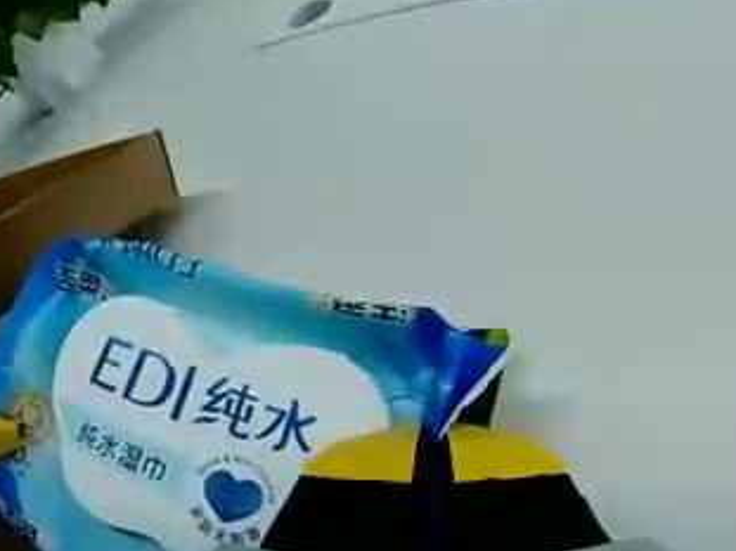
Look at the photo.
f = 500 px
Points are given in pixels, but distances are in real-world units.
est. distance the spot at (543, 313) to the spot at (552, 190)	2.1 inches.
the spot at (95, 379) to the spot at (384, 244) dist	4.8 inches.
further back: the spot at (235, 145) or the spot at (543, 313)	The spot at (235, 145).
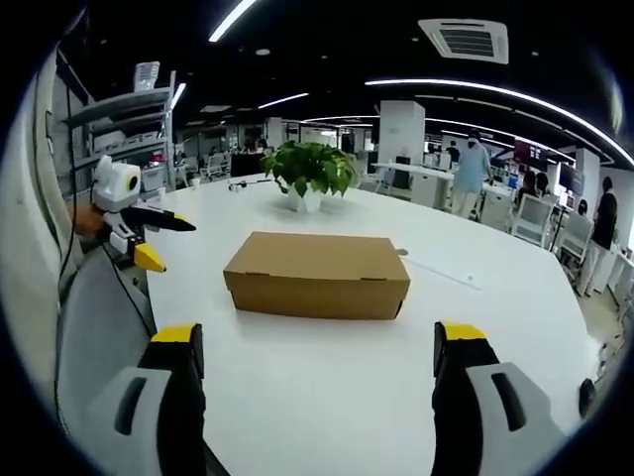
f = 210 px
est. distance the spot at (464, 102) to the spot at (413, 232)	220.5 inches.
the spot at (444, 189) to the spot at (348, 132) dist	151.1 inches.
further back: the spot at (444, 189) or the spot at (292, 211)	The spot at (444, 189).
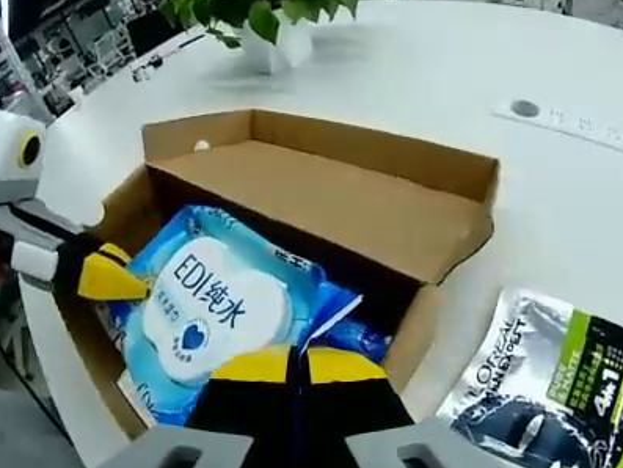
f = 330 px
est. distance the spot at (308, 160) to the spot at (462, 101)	9.2 inches.
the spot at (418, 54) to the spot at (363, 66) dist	4.1 inches.
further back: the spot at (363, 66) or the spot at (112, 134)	The spot at (112, 134).
